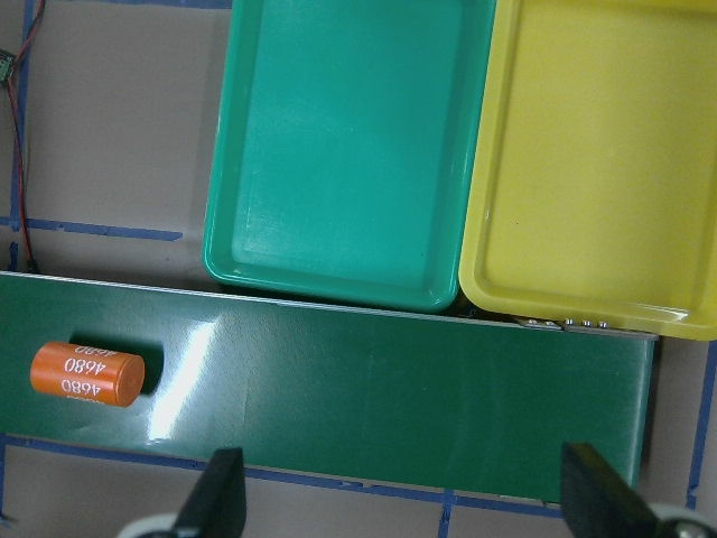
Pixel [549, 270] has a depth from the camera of 514 mm.
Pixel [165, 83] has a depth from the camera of 536 mm.
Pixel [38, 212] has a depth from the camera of 553 mm.
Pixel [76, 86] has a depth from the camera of 544 mm.
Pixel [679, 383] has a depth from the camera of 511 mm.
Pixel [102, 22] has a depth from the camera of 538 mm.
